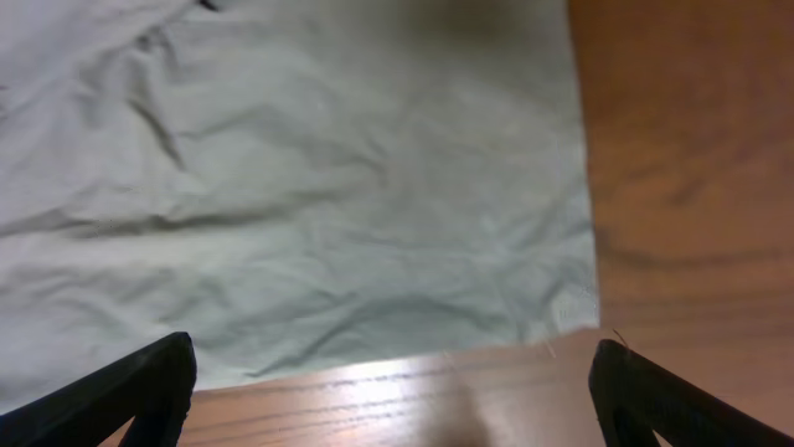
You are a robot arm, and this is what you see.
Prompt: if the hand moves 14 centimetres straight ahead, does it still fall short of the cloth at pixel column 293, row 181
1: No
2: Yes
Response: 2

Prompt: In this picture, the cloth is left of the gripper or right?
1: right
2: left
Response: 2

